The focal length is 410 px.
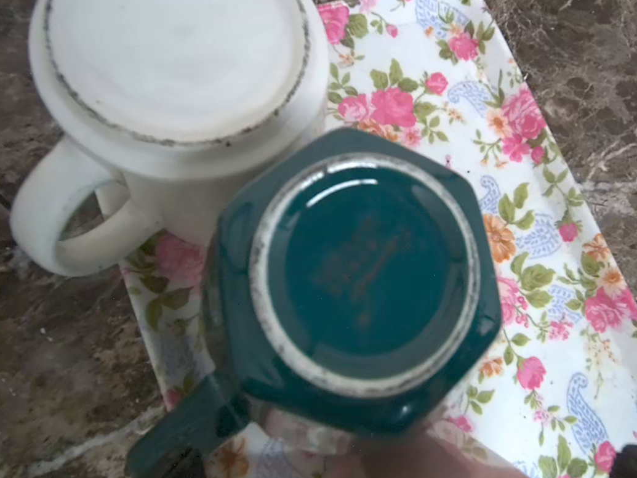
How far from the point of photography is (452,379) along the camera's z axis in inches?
3.20

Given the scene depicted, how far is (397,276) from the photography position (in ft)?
0.275

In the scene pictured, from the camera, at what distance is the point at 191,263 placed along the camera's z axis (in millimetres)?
198

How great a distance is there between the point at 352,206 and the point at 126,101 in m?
0.074

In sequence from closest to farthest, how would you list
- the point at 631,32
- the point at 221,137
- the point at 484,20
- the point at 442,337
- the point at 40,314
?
the point at 442,337, the point at 221,137, the point at 40,314, the point at 484,20, the point at 631,32

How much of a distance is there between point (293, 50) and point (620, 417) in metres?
0.221

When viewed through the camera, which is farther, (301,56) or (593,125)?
(593,125)

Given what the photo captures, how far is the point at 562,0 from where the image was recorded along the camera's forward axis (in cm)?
24.9

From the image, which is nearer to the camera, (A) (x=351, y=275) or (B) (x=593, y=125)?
(A) (x=351, y=275)

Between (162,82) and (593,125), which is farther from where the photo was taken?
(593,125)

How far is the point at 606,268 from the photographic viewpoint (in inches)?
7.55

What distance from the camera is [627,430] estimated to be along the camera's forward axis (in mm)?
185

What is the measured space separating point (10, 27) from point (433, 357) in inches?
9.52

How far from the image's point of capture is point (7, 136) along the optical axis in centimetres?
21.1

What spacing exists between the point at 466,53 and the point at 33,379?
0.251 m

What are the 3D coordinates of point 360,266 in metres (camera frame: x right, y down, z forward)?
(0.009, 0.005, 0.085)

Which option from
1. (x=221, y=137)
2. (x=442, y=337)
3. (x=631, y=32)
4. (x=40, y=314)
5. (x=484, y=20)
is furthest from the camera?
(x=631, y=32)

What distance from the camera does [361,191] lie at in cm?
8.7

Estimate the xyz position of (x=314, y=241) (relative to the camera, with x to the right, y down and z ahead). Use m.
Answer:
(0.000, 0.000, 0.085)

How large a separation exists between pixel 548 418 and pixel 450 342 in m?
0.150

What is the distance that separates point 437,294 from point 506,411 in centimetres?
13.9

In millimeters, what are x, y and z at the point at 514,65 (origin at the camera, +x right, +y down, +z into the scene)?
(110, -91, 214)

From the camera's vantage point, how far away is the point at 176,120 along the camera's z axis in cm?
12.4
